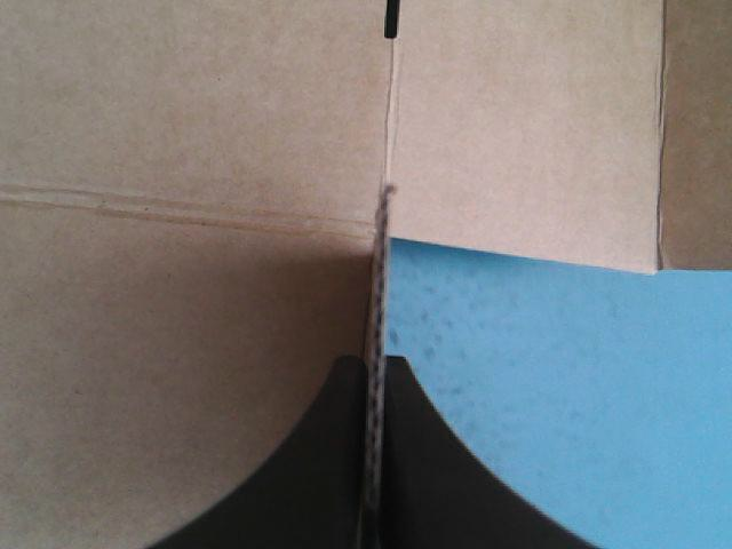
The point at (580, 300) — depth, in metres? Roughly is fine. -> 0.24 m
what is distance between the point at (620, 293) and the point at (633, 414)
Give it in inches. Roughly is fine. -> 2 in
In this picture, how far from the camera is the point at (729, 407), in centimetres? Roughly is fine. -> 26 cm
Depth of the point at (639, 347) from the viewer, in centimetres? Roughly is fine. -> 25 cm
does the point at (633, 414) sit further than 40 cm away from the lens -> No
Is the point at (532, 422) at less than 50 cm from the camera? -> Yes
